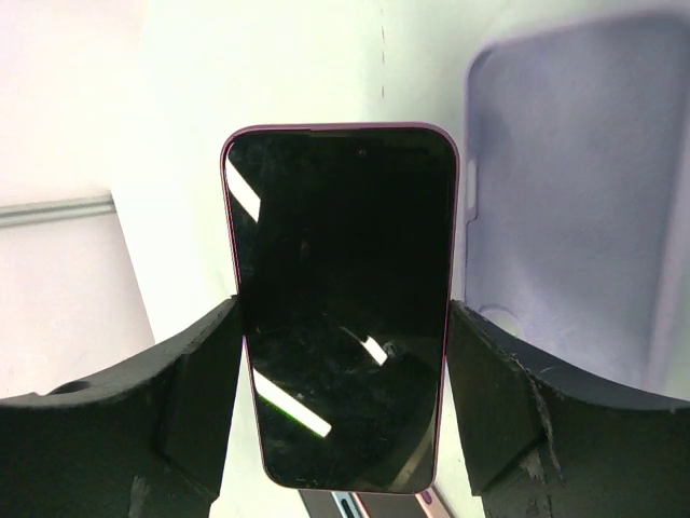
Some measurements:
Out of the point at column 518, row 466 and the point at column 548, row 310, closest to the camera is the point at column 518, row 466.
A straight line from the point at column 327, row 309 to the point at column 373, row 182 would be 4.4 cm long.
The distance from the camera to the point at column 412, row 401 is 15.0 cm.
